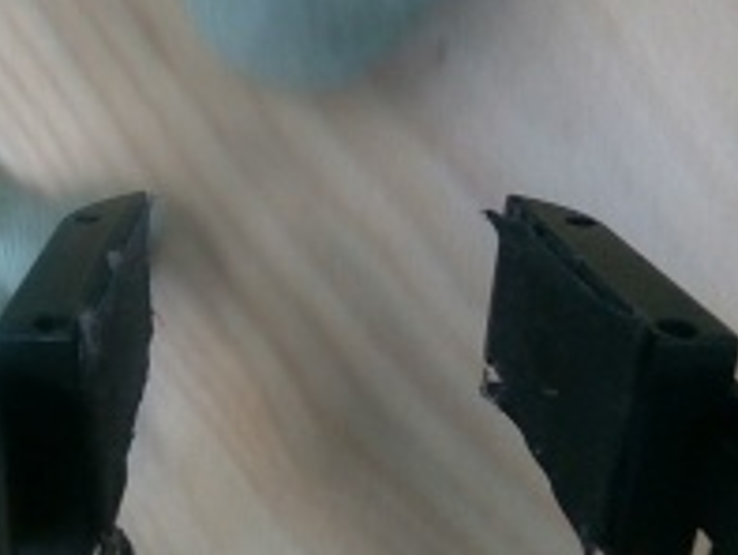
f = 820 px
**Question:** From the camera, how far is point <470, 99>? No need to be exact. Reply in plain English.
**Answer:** From the look of it, point <470, 99> is 16 cm from the camera.

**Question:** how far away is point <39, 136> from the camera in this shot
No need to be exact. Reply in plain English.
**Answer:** The photo places point <39, 136> at a depth of 14 cm.

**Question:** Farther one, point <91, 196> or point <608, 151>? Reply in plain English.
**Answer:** Comparing how far point <91, 196> and point <608, 151> are from the camera, the farther is point <608, 151>.

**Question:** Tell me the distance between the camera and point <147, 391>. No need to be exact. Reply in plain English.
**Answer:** The depth of point <147, 391> is 15 cm.

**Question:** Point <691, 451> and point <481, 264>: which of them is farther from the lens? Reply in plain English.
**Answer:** Of point <691, 451> and point <481, 264>, the more remote from the camera is point <481, 264>.

